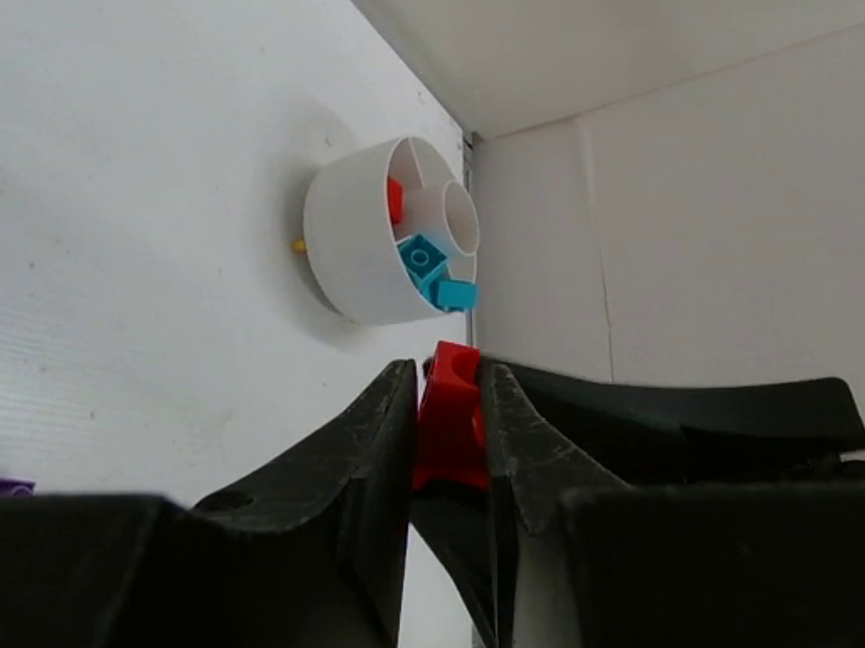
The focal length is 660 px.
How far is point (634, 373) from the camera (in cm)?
75.8
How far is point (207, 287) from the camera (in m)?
0.430
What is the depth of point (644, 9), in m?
0.730
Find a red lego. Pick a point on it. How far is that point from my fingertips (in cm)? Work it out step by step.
Where the fingertips would meet: at (445, 376), depth ≈ 14.9 cm
Red lego: at (450, 417), depth ≈ 14.6 cm
Ahead = object depth - fingertip depth = 14.6 - 14.9 = -0.3 cm
Right of the fingertips ≈ 0.1 cm
Down from the fingertips ≈ 0.9 cm
Distance = sqrt(ahead^2 + right^2 + down^2) = sqrt((-0.3)^2 + 0.1^2 + 0.9^2) = 1.0 cm
